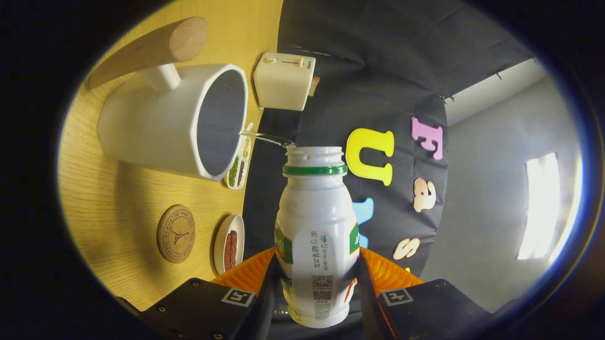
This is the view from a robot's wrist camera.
the spot at pixel (413, 144) camera depth (centimeters) = 97.3
the spot at pixel (469, 167) camera depth (centimeters) = 150.2
the spot at pixel (443, 262) camera depth (centimeters) = 135.7
the spot at pixel (230, 55) camera depth (centimeters) = 23.2
the spot at pixel (225, 82) camera depth (centimeters) = 10.7
the spot at pixel (396, 218) camera depth (centimeters) = 89.9
camera-to-spot at pixel (258, 105) distance (centimeters) = 58.0
